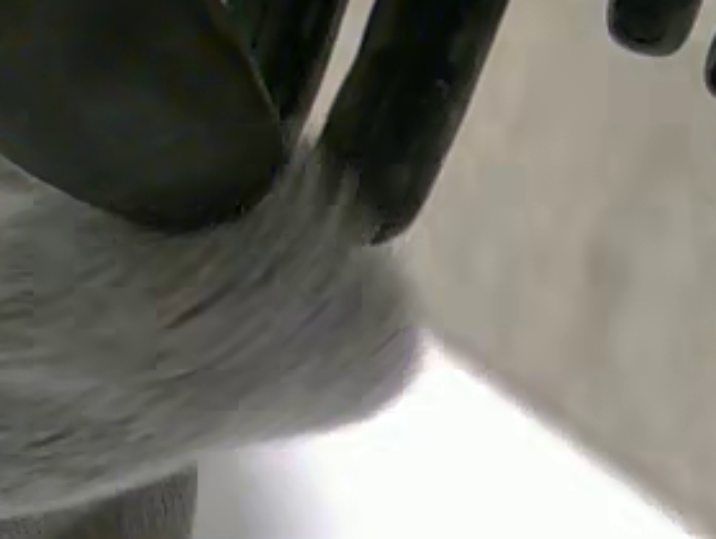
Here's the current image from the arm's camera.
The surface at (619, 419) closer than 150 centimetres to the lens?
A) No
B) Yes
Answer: B
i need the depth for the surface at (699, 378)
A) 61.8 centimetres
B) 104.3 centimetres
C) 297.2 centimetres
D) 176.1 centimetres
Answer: A
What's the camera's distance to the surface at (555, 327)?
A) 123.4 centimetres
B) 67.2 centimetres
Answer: B
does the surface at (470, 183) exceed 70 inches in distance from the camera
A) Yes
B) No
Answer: B
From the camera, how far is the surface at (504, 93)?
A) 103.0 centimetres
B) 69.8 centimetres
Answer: B
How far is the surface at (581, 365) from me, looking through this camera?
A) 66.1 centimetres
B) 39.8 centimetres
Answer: A
